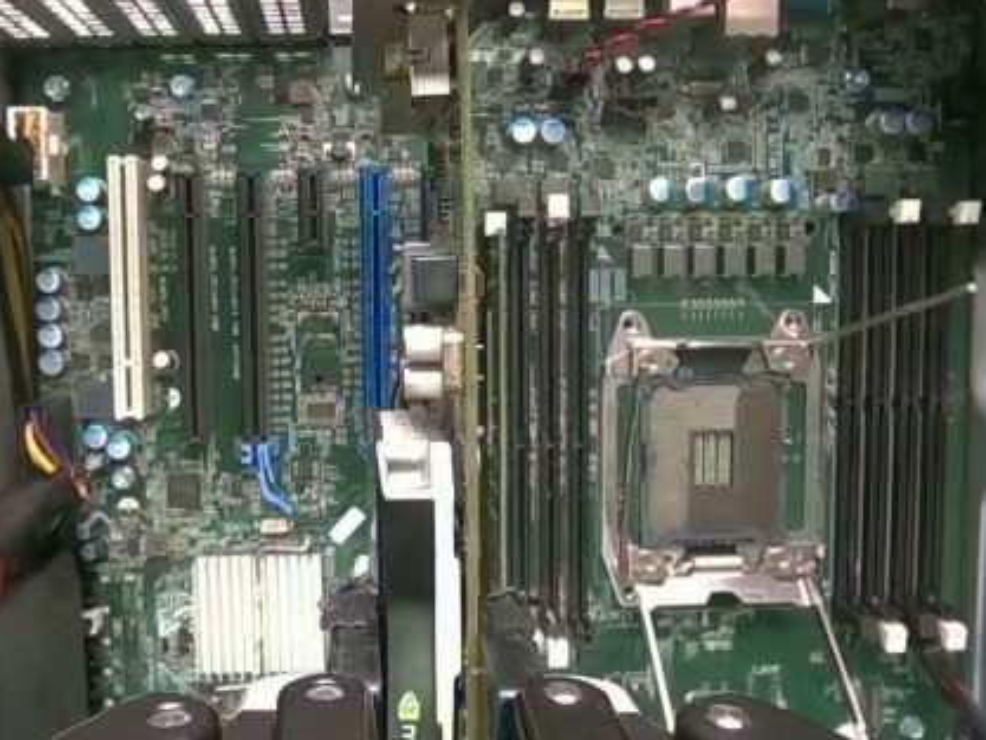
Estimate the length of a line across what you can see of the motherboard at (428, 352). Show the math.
Real size: about 31.7 cm
Opposite edges: (39, 336), (962, 375)
Size in pixels = sqrt((962 - 39)^2 + (375 - 336)^2) = 924 px
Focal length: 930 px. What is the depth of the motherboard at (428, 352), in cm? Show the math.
Depth = focal length * real size / size in pixels = 930 * 31.7 / 924 = 31.9 cm
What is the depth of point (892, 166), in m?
0.318
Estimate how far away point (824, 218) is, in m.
0.319
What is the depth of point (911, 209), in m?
0.300
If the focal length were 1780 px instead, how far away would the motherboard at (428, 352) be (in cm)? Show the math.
Depth = focal length * real size / size in pixels = 1780 * 31.7 / 924 = 61.1 cm
